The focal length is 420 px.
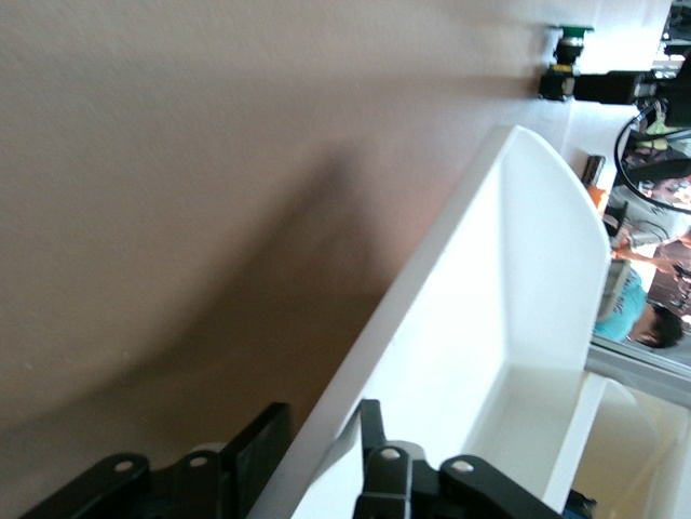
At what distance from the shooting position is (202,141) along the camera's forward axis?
175mm

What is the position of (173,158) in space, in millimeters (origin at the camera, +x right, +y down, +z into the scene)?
(-71, -43, 168)

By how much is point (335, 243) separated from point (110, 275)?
0.137 meters

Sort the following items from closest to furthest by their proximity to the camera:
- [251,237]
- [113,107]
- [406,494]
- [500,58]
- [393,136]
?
[406,494] < [113,107] < [251,237] < [393,136] < [500,58]

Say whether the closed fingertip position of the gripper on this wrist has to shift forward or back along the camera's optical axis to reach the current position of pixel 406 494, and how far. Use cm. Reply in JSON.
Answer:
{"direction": "back", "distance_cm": 6.9}

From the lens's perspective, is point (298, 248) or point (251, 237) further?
point (298, 248)

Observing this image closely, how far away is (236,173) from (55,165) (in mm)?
73

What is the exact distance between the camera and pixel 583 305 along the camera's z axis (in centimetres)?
28.4

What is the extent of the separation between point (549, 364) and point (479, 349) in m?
0.075

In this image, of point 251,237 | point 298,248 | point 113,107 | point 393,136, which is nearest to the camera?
point 113,107

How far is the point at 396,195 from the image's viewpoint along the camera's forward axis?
1.015 ft

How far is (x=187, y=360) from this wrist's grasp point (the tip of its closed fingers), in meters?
0.079

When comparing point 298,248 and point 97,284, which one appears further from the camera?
point 298,248

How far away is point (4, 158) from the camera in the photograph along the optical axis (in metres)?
0.126

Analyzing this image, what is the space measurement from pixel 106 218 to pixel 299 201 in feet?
0.332

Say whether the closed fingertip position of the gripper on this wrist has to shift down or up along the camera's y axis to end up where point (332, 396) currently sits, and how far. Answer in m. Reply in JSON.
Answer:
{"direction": "up", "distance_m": 0.021}

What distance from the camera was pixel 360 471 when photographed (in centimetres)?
19.8

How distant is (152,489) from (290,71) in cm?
17.9

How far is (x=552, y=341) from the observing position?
0.323 metres

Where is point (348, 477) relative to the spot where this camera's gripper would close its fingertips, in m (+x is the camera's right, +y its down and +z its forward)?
(0.010, 0.037, 0.030)

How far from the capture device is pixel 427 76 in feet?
0.968

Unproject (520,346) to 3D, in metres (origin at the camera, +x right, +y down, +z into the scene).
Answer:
(0.144, 0.069, 0.348)

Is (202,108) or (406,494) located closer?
(406,494)

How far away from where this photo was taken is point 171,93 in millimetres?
160

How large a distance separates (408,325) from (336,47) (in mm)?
151

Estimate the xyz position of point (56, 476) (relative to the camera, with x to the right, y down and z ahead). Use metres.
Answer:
(-0.117, 0.085, 0.167)

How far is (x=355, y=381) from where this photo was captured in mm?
132
